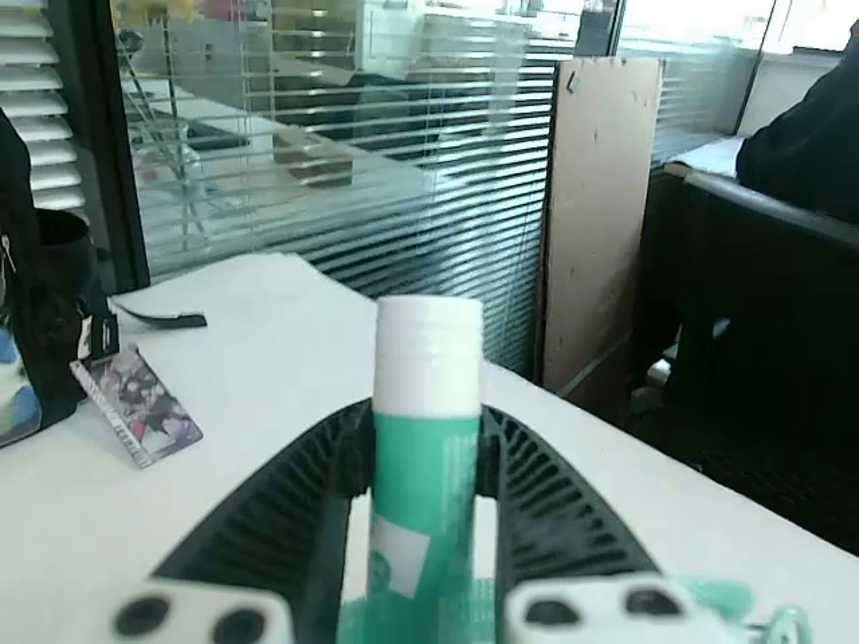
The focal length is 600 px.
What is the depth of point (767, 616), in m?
0.383
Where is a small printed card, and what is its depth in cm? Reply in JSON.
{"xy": [138, 405], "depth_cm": 47.7}
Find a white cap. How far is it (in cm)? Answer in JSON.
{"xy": [428, 360], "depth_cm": 12.4}
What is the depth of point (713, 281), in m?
0.608
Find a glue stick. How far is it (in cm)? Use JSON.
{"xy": [426, 416], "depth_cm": 12.3}
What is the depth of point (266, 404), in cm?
51.9
